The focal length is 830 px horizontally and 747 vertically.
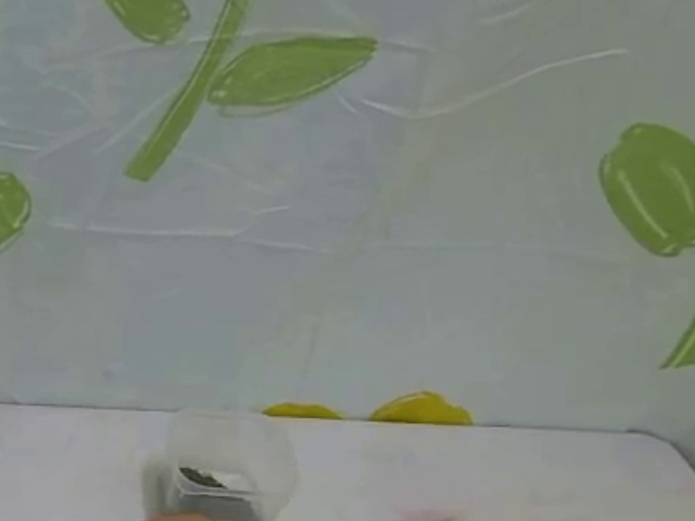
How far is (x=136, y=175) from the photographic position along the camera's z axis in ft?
1.745

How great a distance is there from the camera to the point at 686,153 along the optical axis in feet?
2.136

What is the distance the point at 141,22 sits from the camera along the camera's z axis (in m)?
0.479

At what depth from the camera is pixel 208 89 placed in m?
0.516

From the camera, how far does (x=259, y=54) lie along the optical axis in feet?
1.697

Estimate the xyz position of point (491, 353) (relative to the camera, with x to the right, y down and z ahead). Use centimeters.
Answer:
(11.2, 8.5, 74.1)

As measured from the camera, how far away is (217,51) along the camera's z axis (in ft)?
1.654

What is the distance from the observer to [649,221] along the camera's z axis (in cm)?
68.3

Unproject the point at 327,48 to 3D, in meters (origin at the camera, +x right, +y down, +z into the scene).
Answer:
(-0.015, -0.133, 0.531)

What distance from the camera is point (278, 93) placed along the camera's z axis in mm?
533

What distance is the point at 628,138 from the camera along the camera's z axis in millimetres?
639

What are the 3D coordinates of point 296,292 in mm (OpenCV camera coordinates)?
(-35, 24, 630)
